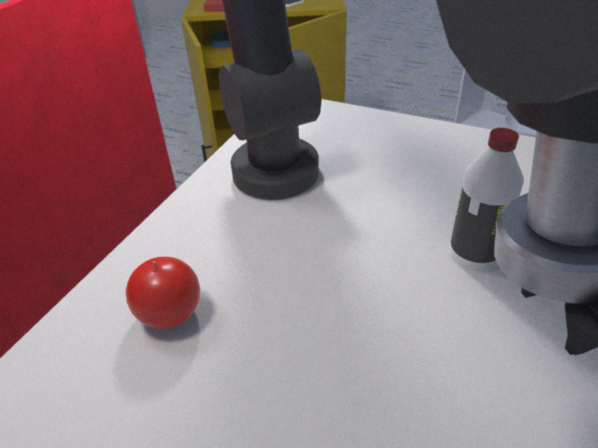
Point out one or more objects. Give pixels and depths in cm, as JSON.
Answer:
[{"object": "bottle", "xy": [485, 201], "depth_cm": 58.5}]

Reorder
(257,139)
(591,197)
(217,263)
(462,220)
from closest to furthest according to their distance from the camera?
(591,197) → (462,220) → (217,263) → (257,139)

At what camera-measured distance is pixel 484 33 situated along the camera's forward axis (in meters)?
0.224

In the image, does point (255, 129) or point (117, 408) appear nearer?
point (117, 408)

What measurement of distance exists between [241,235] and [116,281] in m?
0.174

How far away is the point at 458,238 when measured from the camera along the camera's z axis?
2.113 feet

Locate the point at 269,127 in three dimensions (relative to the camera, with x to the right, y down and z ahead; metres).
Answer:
(-0.041, -0.134, 0.715)

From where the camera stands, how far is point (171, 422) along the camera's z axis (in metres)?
0.515

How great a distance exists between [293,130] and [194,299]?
0.978 feet

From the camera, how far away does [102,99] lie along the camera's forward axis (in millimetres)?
1084

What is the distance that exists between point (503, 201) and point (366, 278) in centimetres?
18.6

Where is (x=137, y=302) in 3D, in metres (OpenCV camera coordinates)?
(-0.175, 0.085, 0.561)

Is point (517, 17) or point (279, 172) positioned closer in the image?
point (517, 17)

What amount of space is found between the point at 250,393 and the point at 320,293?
6.08 inches

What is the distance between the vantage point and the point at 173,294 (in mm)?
561

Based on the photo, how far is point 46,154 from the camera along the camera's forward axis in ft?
3.245

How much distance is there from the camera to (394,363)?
55.7 centimetres

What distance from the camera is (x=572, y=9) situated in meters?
0.182
